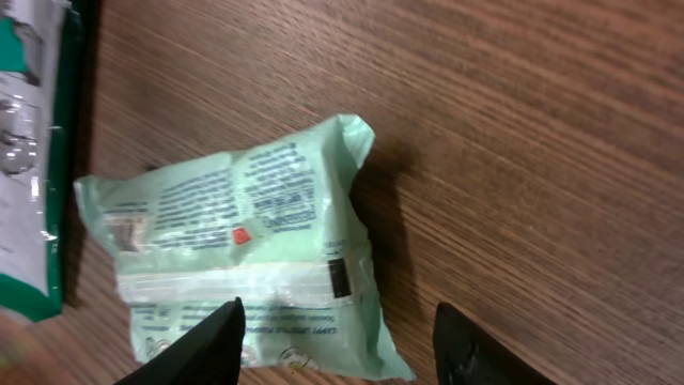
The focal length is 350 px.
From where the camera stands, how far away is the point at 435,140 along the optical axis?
0.111 m

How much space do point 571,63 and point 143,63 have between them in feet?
0.515

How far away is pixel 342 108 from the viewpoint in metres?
0.120

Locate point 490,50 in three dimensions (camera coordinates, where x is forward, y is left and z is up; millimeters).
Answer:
(102, -45, 42)

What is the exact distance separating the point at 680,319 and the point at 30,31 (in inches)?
9.90

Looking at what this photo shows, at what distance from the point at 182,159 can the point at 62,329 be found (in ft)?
0.435

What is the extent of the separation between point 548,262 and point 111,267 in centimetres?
18.8

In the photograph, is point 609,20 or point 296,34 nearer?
point 609,20

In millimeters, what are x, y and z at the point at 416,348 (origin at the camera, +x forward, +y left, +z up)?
(122, -28, -56)

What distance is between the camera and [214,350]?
0.241ft

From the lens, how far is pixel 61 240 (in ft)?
0.566

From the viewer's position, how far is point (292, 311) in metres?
0.101

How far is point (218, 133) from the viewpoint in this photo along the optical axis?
13.8cm

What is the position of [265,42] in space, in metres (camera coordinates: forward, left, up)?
(0.126, 0.027, 0.054)

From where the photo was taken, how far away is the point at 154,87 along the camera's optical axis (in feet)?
0.478

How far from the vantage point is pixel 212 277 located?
114mm

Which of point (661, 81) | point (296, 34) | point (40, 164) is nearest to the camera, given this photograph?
point (661, 81)

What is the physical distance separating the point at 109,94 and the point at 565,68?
17.7 centimetres

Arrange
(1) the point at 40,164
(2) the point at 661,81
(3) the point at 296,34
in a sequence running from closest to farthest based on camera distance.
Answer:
(2) the point at 661,81 → (3) the point at 296,34 → (1) the point at 40,164

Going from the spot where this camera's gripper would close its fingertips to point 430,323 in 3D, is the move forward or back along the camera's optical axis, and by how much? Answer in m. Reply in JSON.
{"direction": "forward", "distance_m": 0.025}

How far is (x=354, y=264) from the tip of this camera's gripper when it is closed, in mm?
15

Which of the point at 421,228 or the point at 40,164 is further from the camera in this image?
the point at 40,164

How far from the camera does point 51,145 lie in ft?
0.509

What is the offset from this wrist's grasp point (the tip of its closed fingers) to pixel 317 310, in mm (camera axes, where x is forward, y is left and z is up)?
(3, 6, 1)

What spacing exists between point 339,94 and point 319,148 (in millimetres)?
35

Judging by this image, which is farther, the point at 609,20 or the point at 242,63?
the point at 242,63

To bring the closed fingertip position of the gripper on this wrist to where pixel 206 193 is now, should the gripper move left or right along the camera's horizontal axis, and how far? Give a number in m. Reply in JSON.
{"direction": "left", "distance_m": 0.043}
